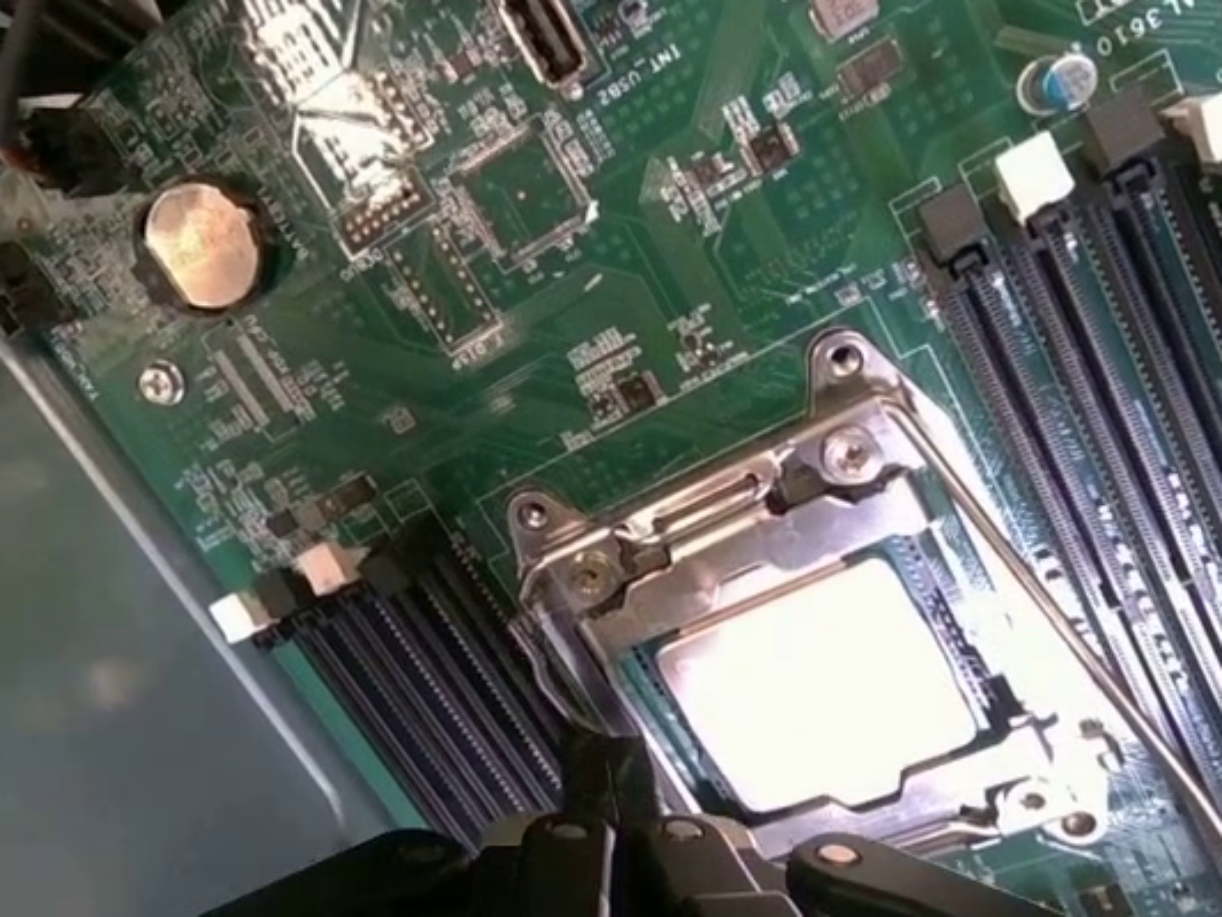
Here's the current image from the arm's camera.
(1) Horizontal position check: is the green motherboard at (561, 270) right or left of the metal-framed socket in the image?
Solution: left
(2) In the wrist camera image, does the green motherboard at (561, 270) need to be moved right or left to be at the cpu?
Solution: right
(3) Would the gripper, opening to 7 cm, be too small for the cpu?
Solution: no
